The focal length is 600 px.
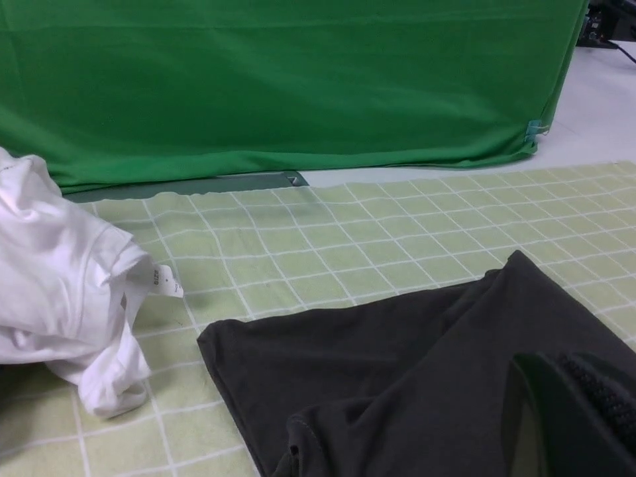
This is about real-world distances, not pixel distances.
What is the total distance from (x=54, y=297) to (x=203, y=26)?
34.8 centimetres

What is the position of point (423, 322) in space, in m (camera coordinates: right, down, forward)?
(0.092, 0.074, 0.523)

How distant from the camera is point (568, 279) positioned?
630mm

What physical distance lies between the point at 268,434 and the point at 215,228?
0.25m

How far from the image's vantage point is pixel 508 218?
2.370 feet

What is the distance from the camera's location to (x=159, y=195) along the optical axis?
0.61 m

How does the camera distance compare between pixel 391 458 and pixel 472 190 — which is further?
pixel 472 190

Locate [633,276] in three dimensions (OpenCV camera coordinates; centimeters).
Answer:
(34.8, 4.2, 65.9)

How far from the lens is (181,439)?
386 millimetres

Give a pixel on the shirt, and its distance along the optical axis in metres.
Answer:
(376,385), 0.446 metres

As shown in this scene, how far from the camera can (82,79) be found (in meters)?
0.59

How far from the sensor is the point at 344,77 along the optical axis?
0.70 meters

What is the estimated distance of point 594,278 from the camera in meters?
0.64

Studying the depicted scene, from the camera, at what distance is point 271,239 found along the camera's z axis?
590 millimetres

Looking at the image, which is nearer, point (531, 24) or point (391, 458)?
point (391, 458)

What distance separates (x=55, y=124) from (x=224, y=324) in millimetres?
301

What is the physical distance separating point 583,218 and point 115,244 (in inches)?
22.99

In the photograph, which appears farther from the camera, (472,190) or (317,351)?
(472,190)
